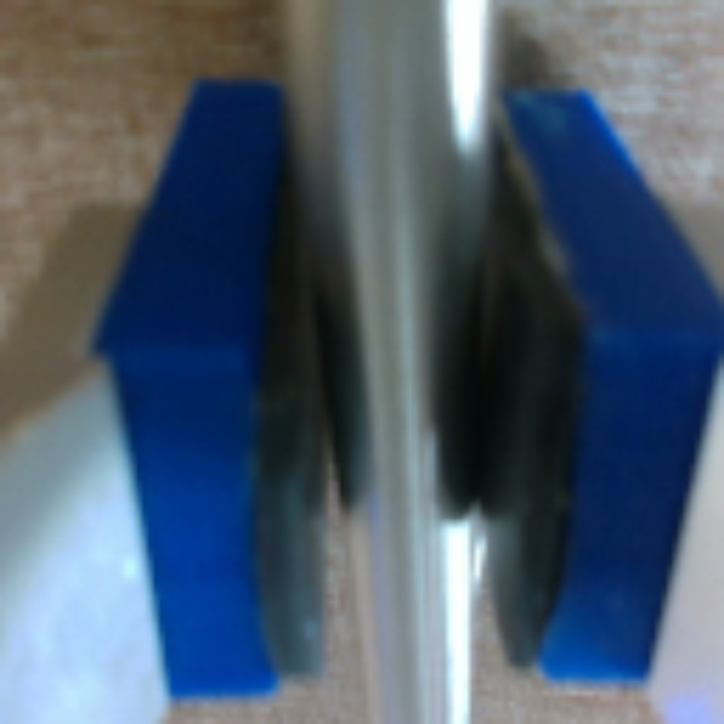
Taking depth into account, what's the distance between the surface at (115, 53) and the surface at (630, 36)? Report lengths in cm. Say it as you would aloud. six centimetres
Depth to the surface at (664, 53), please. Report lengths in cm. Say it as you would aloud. seven centimetres
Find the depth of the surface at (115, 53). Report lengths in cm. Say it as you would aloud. eight centimetres
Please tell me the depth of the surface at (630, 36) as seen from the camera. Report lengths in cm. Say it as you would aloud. seven centimetres
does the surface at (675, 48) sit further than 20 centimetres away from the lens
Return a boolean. false
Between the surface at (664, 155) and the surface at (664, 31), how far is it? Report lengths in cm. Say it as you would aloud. one centimetre
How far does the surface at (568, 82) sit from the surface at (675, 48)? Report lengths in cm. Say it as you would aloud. one centimetre
